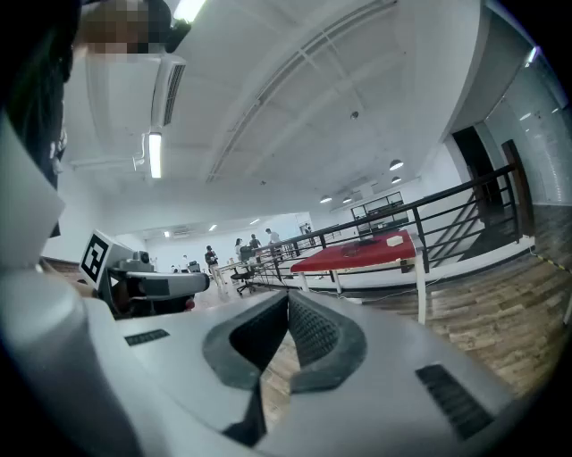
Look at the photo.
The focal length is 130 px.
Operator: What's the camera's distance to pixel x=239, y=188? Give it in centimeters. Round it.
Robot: 456 cm.
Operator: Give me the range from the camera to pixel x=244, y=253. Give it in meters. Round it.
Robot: 3.67 m.
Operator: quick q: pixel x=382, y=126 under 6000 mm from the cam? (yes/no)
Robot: Yes.
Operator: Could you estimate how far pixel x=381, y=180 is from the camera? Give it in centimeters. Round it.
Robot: 586 cm.
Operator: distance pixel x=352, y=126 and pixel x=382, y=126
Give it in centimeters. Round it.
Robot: 120 cm.
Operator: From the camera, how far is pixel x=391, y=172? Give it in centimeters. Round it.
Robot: 544 cm.
